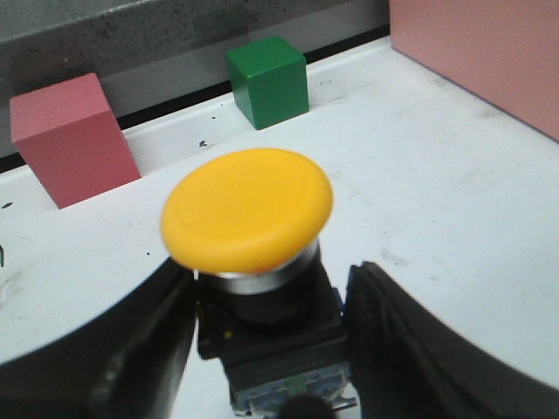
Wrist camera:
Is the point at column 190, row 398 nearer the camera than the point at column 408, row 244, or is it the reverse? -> The point at column 190, row 398
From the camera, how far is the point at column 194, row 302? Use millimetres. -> About 110 millimeters
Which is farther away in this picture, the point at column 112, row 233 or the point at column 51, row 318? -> The point at column 112, row 233
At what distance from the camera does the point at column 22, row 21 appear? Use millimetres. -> About 312 millimeters
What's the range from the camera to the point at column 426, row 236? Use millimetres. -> About 245 millimeters
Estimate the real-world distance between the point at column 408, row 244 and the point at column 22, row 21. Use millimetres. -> About 309 millimeters
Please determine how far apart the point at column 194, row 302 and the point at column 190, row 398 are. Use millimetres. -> About 108 millimeters
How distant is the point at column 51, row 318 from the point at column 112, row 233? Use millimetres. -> About 62 millimeters
